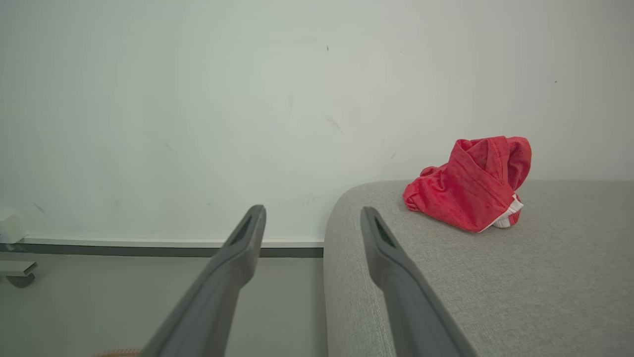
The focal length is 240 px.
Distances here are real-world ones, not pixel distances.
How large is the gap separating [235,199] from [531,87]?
820 mm

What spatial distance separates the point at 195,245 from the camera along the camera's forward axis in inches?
30.78

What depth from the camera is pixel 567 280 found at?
0.245 metres

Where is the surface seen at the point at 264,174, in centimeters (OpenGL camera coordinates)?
(-14.7, 6.4, -67.6)

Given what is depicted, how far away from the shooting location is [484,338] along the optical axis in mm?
213

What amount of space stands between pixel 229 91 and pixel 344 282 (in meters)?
0.501

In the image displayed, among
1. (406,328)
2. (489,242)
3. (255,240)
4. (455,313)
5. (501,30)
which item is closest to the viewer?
(406,328)

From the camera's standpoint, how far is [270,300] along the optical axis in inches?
26.29

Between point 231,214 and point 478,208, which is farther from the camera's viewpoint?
point 231,214

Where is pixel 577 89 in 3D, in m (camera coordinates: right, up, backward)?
(0.644, 0.267, -0.563)

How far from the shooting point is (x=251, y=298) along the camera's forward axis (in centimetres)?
67.3

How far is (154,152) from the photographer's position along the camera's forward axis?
0.641 meters

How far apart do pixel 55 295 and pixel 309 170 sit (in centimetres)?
81.4

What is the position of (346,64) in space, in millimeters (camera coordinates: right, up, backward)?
(67, 301, -549)

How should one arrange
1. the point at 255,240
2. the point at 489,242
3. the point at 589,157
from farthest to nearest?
the point at 589,157
the point at 489,242
the point at 255,240

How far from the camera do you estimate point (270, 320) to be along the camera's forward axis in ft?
2.020

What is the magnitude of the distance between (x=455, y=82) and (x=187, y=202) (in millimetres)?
783

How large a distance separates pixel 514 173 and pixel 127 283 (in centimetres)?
97.1

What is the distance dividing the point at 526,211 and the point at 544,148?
0.439 meters

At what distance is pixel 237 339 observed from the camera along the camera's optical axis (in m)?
0.566

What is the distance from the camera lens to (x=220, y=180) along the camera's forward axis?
685mm

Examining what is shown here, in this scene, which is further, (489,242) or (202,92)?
(202,92)

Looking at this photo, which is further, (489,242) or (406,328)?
(489,242)
